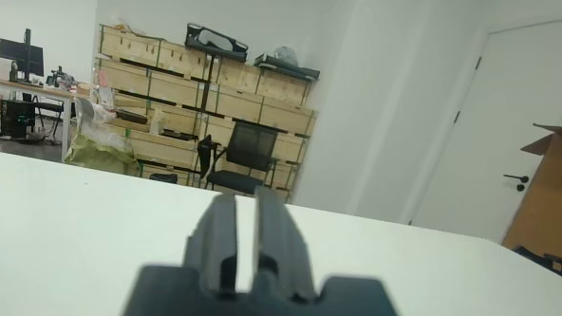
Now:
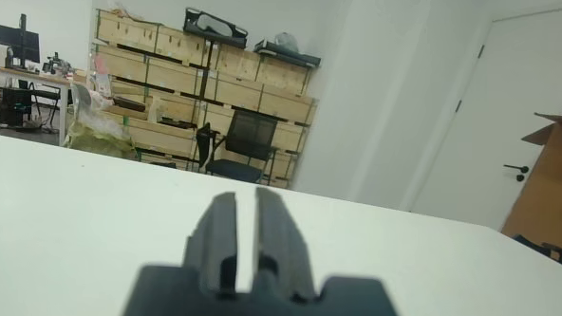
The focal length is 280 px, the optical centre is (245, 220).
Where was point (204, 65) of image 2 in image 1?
[205, 78]
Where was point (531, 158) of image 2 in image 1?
[530, 168]
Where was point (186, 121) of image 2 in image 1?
[187, 133]
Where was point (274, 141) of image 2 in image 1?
[275, 152]
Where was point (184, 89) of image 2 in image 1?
[186, 102]
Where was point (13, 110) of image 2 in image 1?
[17, 122]
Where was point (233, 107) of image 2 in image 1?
[233, 119]
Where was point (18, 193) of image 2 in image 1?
[22, 213]
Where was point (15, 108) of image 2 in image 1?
[19, 120]
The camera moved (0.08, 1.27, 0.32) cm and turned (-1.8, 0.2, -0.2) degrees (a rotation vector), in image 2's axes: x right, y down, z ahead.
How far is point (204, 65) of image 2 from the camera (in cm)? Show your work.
Same point in image 1: (205, 78)
Lens distortion: small
Without the rotation = (205, 78) rotated by (1.8, -0.2, 0.2) degrees = (204, 67)
Parallax in y = 67 - 65 = 2 px, too small to triangulate
Estimated depth ~ 235.0 cm
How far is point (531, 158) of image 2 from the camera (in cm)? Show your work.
Same point in image 1: (530, 168)
Lens distortion: too large to triangulate
Estimated depth ~ 152.6 cm
